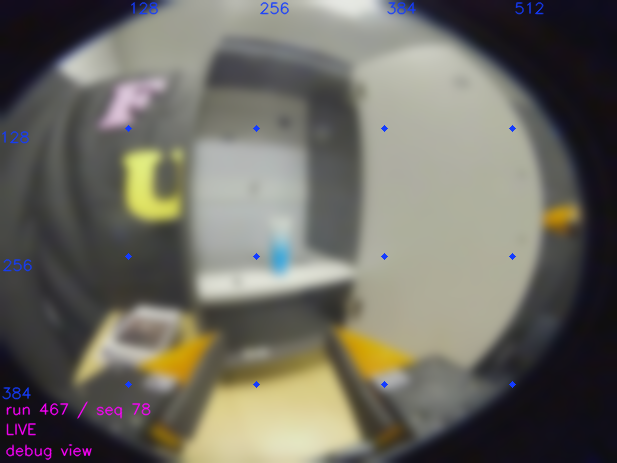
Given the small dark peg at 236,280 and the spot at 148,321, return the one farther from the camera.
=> The spot at 148,321
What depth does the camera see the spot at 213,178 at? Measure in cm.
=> 54.7 centimeters
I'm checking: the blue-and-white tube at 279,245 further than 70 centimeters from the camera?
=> Nope
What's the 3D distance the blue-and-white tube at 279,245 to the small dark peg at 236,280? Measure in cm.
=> 12.2 centimeters
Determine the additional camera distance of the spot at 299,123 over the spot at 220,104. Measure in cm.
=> 15.7 centimeters
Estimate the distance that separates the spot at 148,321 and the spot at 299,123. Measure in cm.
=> 96.7 centimeters
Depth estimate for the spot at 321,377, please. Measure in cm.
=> 47.3 centimeters
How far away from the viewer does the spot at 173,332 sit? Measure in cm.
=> 47.8 centimeters
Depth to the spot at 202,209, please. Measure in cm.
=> 54.3 centimeters
